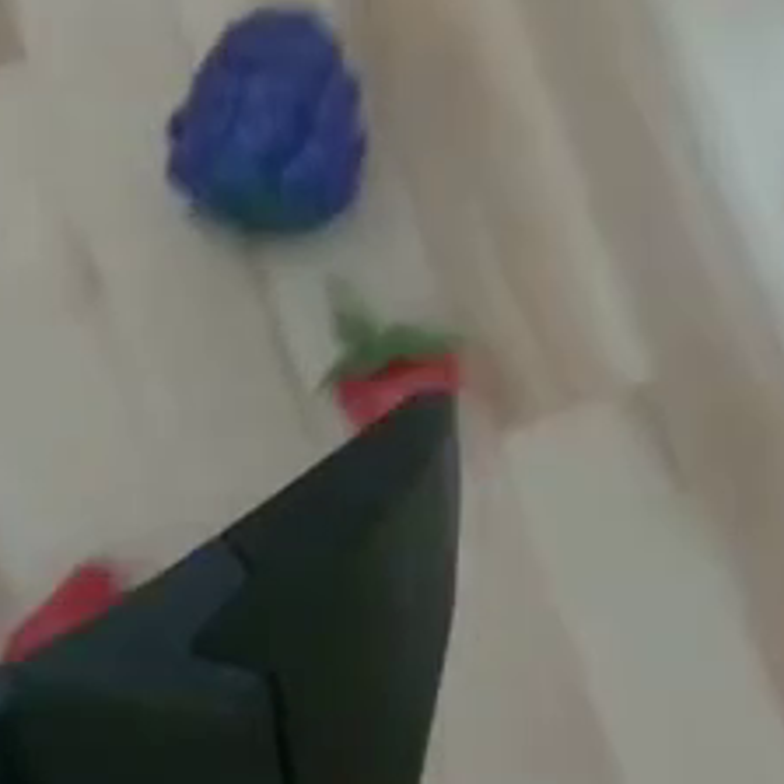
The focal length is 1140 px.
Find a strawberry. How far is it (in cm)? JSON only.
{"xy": [397, 365], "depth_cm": 28.2}
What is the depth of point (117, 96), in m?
0.321
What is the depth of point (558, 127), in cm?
31.7
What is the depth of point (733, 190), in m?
0.313
